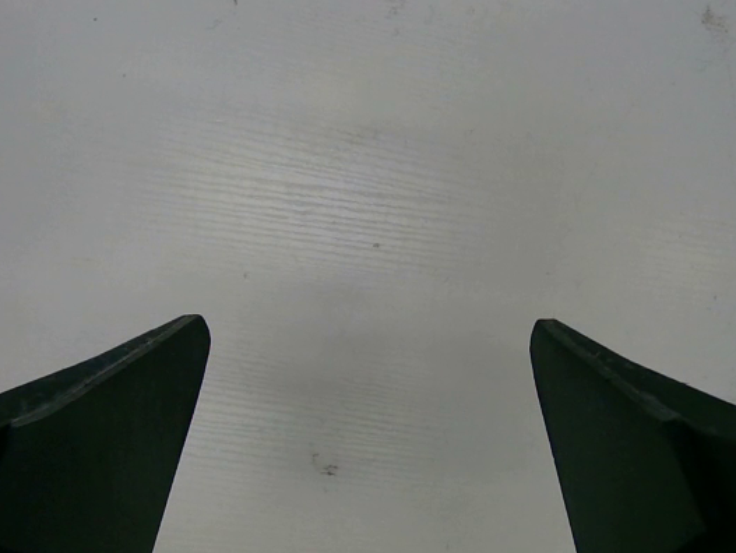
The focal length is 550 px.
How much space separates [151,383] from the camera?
11.6cm

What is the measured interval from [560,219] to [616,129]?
65 millimetres

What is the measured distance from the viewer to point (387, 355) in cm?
31.2

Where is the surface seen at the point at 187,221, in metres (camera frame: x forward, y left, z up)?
(0.303, 0.099, 0.030)

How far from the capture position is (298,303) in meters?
0.308

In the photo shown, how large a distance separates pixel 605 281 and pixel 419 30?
0.184 m

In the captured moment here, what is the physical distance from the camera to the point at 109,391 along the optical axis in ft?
0.326

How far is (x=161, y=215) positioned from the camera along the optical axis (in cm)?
30.2

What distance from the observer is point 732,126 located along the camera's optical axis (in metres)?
0.324

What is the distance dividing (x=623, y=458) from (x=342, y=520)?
0.253 meters

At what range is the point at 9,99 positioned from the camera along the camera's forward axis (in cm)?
29.6

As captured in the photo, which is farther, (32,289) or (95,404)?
(32,289)

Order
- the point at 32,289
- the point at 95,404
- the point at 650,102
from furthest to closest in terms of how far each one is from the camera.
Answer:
1. the point at 650,102
2. the point at 32,289
3. the point at 95,404

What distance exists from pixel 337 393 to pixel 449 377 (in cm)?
6.5

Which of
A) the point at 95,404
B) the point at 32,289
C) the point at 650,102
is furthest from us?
the point at 650,102

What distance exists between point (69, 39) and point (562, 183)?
28.7 cm

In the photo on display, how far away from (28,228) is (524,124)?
0.926ft

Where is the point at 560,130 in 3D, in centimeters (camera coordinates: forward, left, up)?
(31.7, -11.4, 8.7)

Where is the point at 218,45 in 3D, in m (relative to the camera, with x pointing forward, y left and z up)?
(0.302, 0.083, 0.128)

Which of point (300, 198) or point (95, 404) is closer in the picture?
point (95, 404)

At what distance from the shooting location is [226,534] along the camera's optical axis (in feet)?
1.011

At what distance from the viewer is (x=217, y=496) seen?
30.7 centimetres
